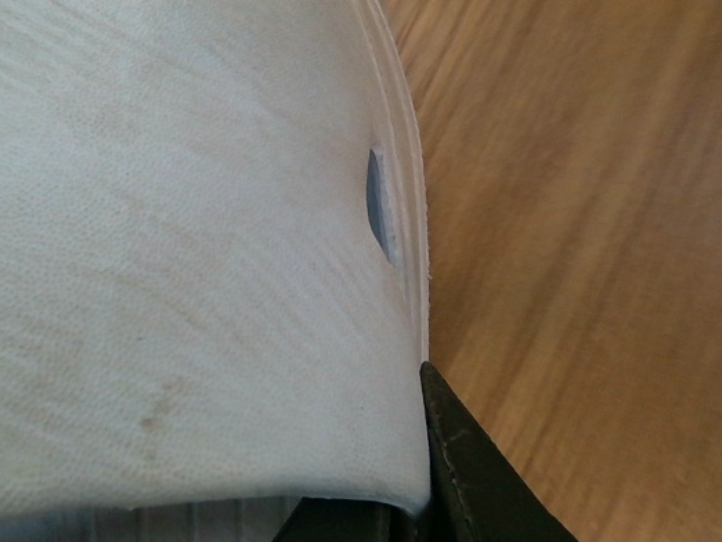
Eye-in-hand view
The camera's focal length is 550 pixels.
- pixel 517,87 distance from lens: 14.1 cm
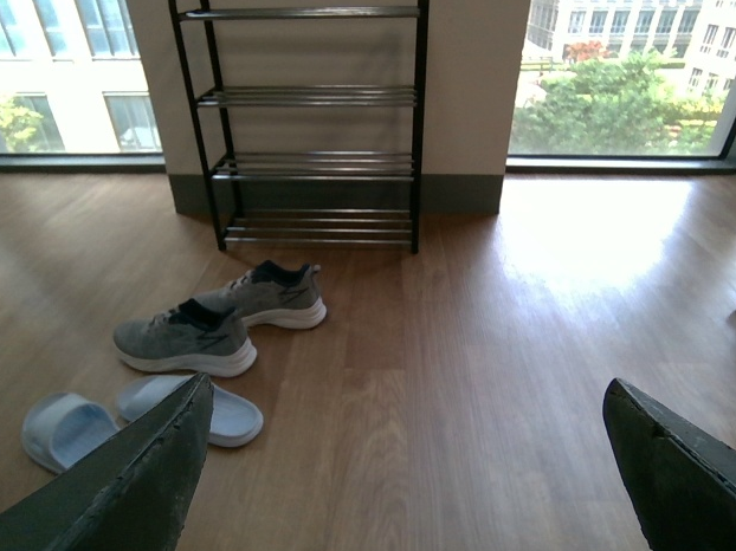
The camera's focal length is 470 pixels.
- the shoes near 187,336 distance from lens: 77.7 cm
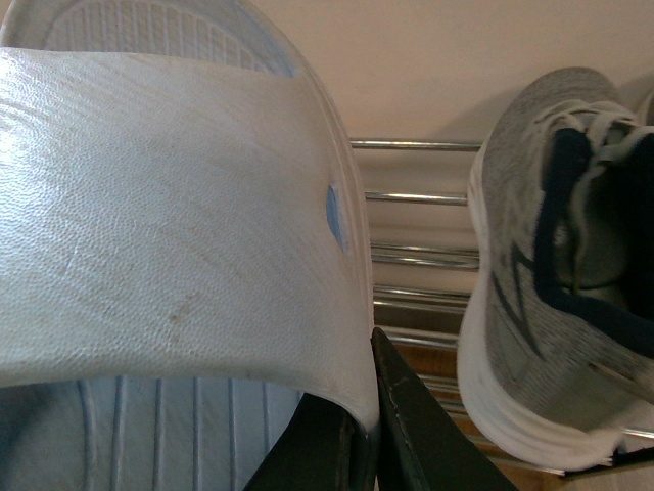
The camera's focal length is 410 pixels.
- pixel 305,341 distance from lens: 6.5 cm
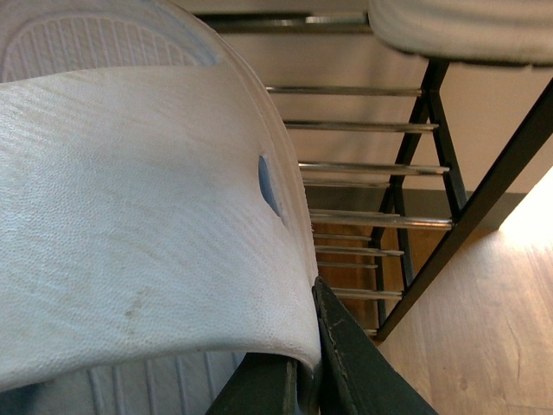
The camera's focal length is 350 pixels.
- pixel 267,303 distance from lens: 6.5 cm
